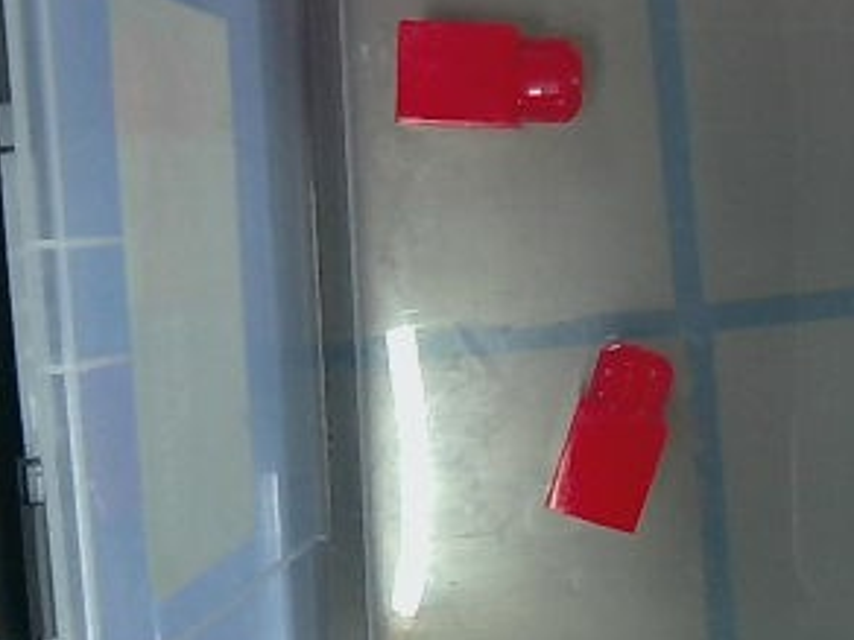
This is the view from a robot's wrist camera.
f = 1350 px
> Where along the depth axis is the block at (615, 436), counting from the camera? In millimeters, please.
around 440 millimeters
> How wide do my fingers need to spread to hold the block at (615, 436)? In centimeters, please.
around 3.2 centimeters
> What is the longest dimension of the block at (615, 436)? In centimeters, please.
around 6.0 centimeters
